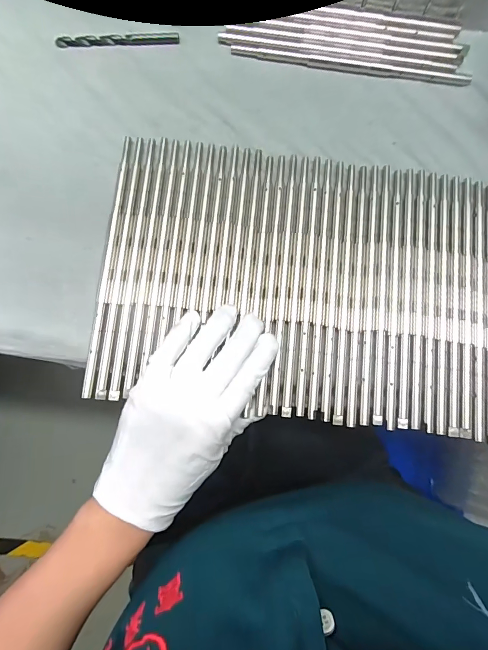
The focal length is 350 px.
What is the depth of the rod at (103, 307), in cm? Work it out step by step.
Opposite edges: (130, 142), (88, 399)
Real size ≈ 20.4 cm
Size in the image = √((130 − 88)² + (399 − 142)²) = 260 px
Distance from the camera = focal length × real size ÷ size in the image = 350 × 20.4 ÷ 260 = 27.5 cm
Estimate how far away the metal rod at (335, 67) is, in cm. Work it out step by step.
Opposite edges: (231, 53), (471, 80)
Real size ≈ 21.2 cm
Size in the image = √((471 − 231)² + (80 − 53)²) = 242 px
Distance from the camera = focal length × real size ÷ size in the image = 350 × 21.2 ÷ 242 = 30.7 cm
